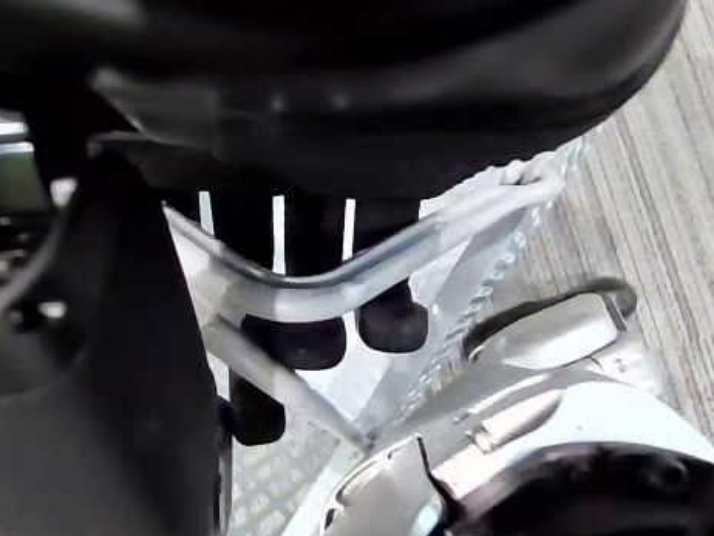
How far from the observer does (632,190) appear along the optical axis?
1.712 ft

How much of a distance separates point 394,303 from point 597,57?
0.075 m

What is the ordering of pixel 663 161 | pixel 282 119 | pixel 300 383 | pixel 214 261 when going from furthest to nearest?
1. pixel 663 161
2. pixel 300 383
3. pixel 214 261
4. pixel 282 119

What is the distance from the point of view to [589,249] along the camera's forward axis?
52.7 cm

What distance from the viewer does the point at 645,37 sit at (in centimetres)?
5.8

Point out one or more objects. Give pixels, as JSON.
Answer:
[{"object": "basket", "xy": [515, 237]}]

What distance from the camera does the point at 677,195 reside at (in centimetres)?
51.4

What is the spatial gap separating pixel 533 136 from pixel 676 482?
0.336 feet

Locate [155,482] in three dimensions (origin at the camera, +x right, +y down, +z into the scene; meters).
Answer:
(-0.030, 0.032, 0.067)

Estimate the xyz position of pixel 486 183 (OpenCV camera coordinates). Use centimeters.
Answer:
(3.4, -2.2, 12.4)

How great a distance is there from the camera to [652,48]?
6.1cm

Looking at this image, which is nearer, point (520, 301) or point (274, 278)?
point (274, 278)

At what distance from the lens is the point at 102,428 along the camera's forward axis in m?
0.057

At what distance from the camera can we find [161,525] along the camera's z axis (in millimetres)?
73

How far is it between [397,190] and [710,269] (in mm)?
572

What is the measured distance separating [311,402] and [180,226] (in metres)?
0.058

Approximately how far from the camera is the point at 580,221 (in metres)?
0.528

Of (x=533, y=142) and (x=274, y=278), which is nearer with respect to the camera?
(x=533, y=142)
